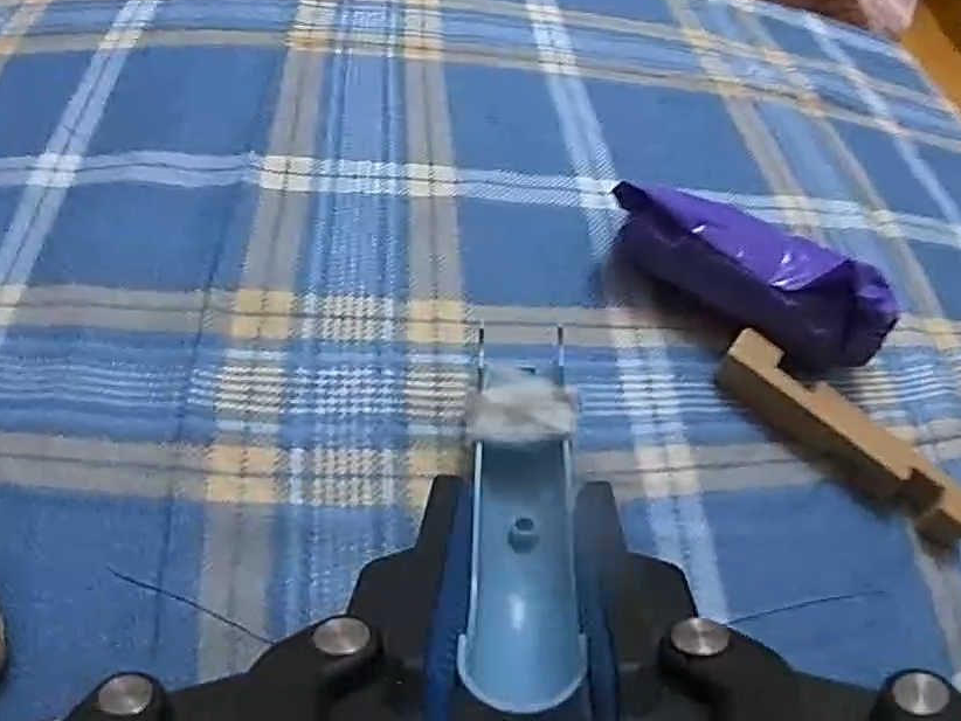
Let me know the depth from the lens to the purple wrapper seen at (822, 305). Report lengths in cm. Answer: The camera is 16.0 cm from the purple wrapper seen at (822, 305).
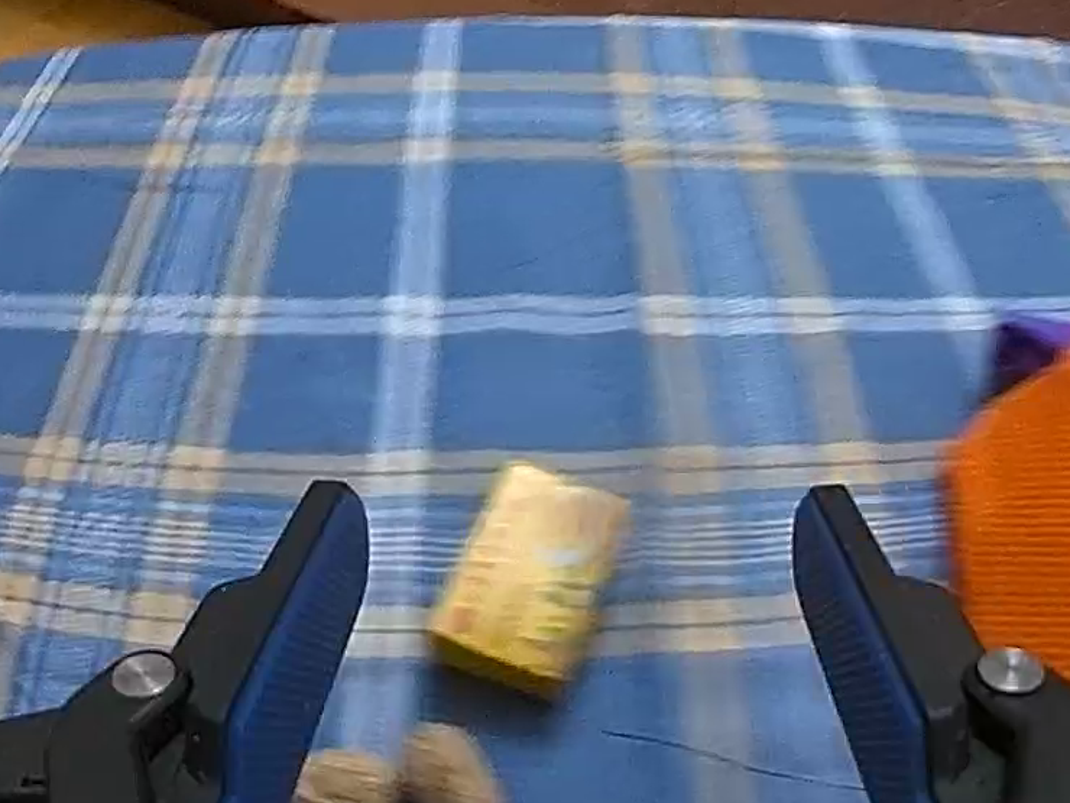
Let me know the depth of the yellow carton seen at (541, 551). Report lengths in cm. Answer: The camera is 16.3 cm from the yellow carton seen at (541, 551).
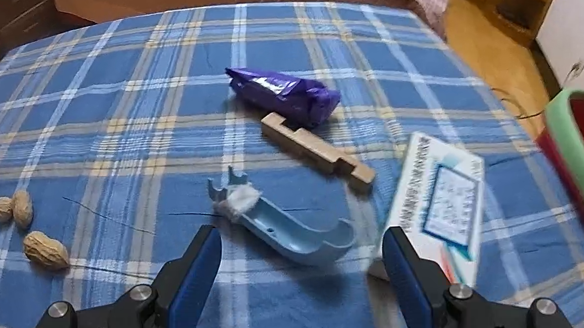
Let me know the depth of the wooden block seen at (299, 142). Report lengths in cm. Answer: The camera is 17.8 cm from the wooden block seen at (299, 142).
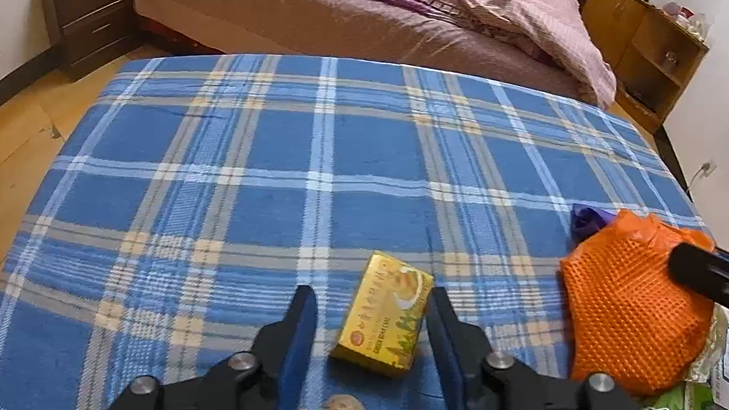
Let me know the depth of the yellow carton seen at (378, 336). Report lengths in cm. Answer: The camera is 11.3 cm from the yellow carton seen at (378, 336).
